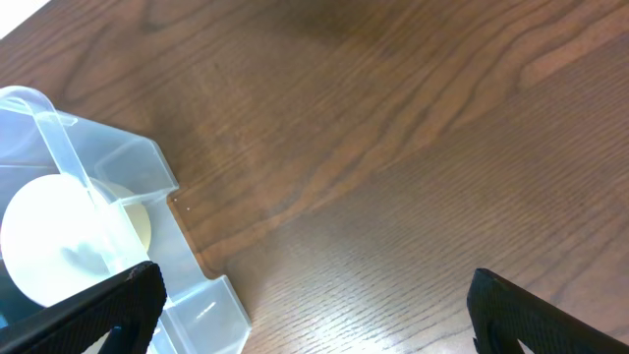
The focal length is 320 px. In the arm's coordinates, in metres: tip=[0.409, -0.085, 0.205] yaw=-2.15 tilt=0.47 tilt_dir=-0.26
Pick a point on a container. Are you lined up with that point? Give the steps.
Container: at (53, 143)
Where the gripper would land: (348, 214)
Error right in the image ≈ -0.186 m
Error up in the image ≈ 0.056 m
Image right, in the arm's axes = (cos(yaw), sin(yaw)) = (cos(-2.15), sin(-2.15)) = (-0.547, -0.837)
Image up, in the arm's axes = (-sin(yaw), cos(yaw)) = (0.837, -0.547)
Move = error right · image right + error up · image up = -0.186 · (-0.547, -0.837) + 0.056 · (0.837, -0.547) = (0.149, 0.125) m
Target = tip + move = (0.409, -0.085) + (0.149, 0.125) = (0.558, 0.040) m
Distance to move = √(0.149² + 0.125²) = 0.194 m
Lined up (within 0.02 m)? 0.194 ≥ 0.02, so no
